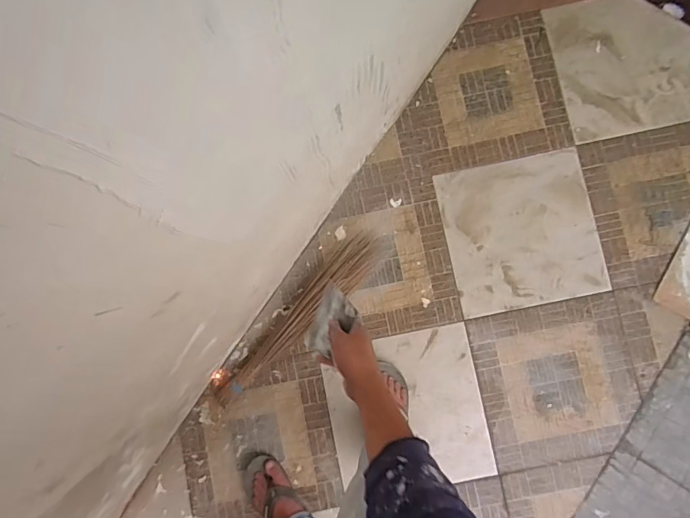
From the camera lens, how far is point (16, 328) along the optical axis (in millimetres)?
334

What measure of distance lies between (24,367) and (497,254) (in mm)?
1048

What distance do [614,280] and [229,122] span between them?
110.7cm

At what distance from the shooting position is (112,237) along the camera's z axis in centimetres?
38.2

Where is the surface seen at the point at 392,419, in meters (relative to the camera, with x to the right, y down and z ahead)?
(0.054, 0.182, 0.505)

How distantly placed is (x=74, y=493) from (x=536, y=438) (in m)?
1.011

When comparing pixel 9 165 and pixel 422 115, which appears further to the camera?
pixel 422 115

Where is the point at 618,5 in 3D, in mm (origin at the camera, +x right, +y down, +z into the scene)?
(736, -681, 1200)

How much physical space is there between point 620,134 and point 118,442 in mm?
1354

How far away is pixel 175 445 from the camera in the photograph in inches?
45.35

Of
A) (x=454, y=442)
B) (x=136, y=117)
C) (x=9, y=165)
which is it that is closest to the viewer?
(x=9, y=165)

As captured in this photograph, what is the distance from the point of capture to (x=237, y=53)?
0.377 metres

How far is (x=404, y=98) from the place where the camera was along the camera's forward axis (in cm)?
113.7

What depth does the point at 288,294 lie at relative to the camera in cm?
118.0

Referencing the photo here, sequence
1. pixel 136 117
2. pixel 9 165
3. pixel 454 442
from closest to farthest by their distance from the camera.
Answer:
pixel 9 165
pixel 136 117
pixel 454 442

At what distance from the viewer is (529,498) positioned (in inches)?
44.08

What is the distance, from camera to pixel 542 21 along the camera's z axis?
121.5 centimetres

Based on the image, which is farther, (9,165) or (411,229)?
(411,229)

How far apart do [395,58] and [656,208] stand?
82.1 cm

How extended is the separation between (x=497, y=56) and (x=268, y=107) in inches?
37.61

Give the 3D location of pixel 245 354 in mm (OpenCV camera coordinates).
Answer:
(-260, 250, 1166)

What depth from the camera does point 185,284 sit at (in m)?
0.611

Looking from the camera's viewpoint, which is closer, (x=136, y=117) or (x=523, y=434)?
(x=136, y=117)
